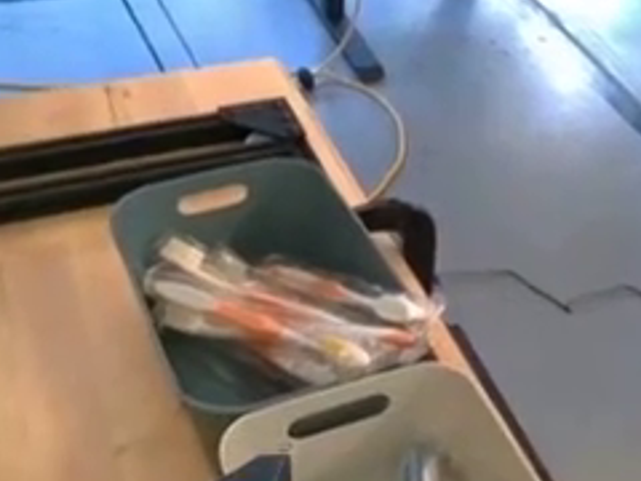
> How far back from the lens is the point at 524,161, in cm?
223cm
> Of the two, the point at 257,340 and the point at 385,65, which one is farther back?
the point at 385,65
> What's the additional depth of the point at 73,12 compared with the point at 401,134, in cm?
50cm
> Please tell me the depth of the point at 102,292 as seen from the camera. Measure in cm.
62cm
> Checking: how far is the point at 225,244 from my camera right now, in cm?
61cm
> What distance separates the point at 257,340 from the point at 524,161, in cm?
182cm
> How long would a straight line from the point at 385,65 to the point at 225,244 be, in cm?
208cm
